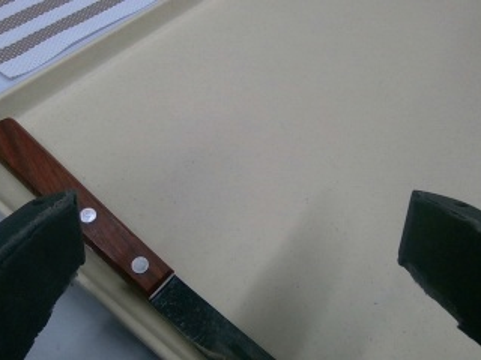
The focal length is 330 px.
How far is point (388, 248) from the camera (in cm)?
14.0
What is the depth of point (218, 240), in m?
0.134
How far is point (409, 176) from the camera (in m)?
0.162
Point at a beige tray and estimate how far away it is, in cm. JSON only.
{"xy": [253, 119], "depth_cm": 17.1}
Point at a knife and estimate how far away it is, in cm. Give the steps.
Pixel: (221, 341)
Edges: (108, 265), (136, 235)
Span in pixels = √((136 - 108)² + (265 - 235)²) = 41 px
Physical span ≈ 1.4 cm
Distance from the camera = focal length × physical span / span in pixels = 330 × 1.4 / 41 = 11.3 cm
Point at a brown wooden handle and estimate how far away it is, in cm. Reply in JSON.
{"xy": [6, 140], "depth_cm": 13.2}
